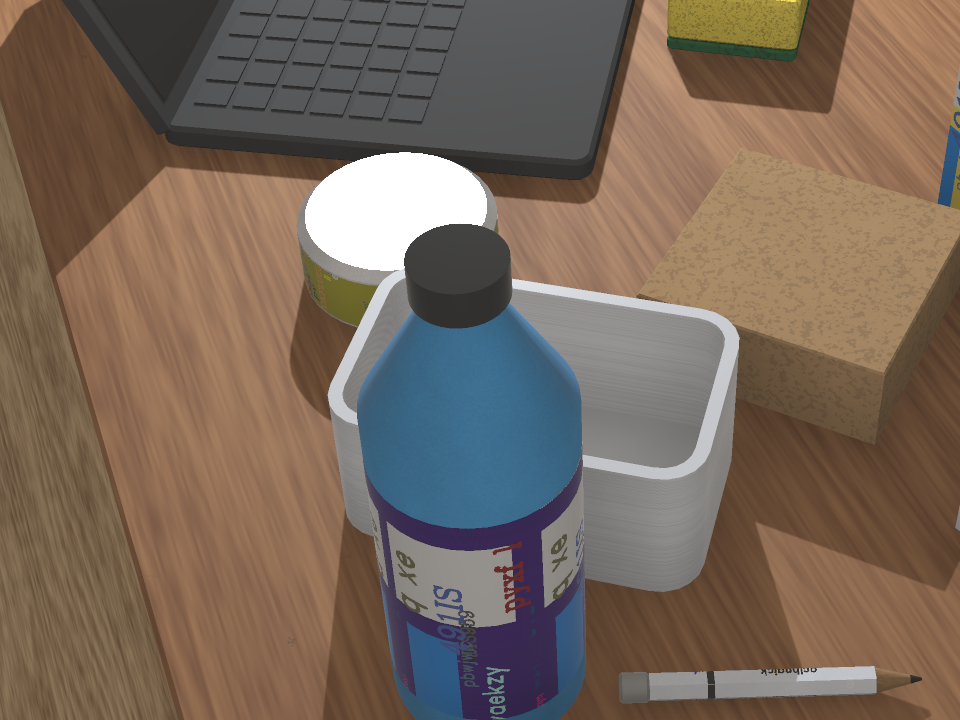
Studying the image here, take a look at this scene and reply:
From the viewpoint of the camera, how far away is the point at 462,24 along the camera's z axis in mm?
909

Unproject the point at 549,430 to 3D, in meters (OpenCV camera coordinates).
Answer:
(0.020, 0.021, 0.538)

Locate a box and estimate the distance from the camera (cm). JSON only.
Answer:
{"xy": [816, 286], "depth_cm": 72.1}

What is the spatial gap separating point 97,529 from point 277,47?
0.873m

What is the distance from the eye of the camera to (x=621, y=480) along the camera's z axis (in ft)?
2.068

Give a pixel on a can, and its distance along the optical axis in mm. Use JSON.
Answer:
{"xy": [380, 223], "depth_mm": 769}

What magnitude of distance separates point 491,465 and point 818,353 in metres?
0.209

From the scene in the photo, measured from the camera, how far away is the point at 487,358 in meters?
0.523

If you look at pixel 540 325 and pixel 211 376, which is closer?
pixel 540 325

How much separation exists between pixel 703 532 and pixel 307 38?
1.212ft

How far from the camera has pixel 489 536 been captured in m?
0.548

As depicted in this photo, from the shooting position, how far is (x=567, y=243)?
807 mm

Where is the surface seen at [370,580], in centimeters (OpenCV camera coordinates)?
(-4.0, 8.1, 67.9)

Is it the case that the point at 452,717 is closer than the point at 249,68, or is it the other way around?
the point at 452,717

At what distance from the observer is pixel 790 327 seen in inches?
27.79

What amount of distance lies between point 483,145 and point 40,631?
915mm

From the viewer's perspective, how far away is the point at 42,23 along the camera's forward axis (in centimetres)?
95.0

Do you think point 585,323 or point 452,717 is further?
point 585,323

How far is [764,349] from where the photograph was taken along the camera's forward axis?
0.708 metres
